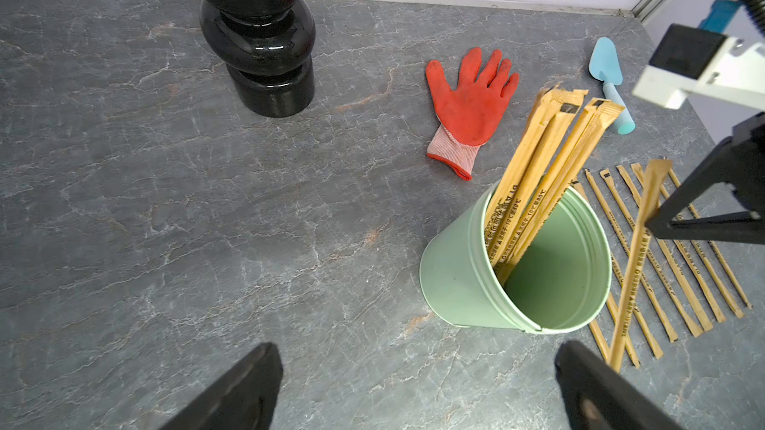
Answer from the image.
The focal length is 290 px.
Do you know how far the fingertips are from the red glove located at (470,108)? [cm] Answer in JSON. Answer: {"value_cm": 37.5}
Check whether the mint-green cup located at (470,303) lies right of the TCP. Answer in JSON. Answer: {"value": true}
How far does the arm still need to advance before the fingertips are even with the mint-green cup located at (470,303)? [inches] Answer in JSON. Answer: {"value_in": 3.9}
